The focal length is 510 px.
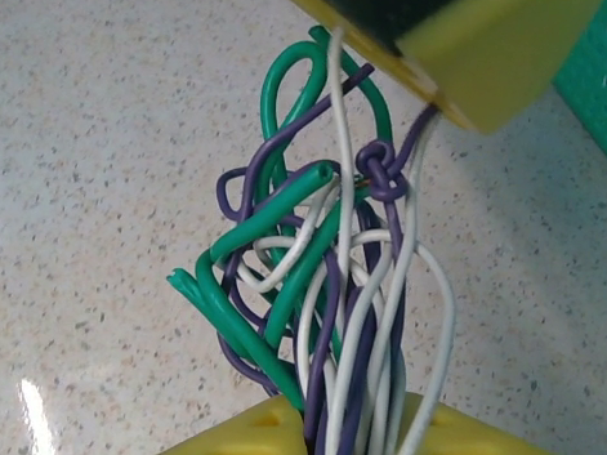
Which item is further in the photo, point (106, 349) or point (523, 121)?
point (523, 121)

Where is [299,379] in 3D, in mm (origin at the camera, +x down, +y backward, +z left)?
(24, -81, 1)

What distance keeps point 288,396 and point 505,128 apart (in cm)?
27.0

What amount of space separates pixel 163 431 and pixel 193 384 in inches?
0.92

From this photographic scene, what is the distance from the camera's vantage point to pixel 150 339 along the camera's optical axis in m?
0.249

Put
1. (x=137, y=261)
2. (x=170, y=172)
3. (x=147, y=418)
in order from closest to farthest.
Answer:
(x=147, y=418) → (x=137, y=261) → (x=170, y=172)

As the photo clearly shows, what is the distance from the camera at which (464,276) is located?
26.1cm

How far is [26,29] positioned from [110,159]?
125 mm

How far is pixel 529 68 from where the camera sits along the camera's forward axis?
0.068 meters

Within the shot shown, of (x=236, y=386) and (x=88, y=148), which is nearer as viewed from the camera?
(x=236, y=386)

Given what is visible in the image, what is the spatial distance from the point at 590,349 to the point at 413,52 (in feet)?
0.802

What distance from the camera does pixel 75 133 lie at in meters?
0.306

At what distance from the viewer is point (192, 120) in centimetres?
31.0

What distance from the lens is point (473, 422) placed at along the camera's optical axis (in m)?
0.076

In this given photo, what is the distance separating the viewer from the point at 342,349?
0.240ft

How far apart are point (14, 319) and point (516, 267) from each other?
25.6cm

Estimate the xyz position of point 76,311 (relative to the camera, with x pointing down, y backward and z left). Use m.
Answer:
(0.041, -0.257, 0.111)

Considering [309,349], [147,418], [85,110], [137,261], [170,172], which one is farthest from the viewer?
[85,110]

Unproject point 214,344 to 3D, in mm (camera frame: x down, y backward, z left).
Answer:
(57, -248, 43)

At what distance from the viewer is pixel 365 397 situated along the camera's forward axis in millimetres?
72

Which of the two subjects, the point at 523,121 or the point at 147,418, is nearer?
the point at 147,418

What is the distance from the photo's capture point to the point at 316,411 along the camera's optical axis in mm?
76

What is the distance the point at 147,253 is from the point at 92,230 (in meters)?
0.034
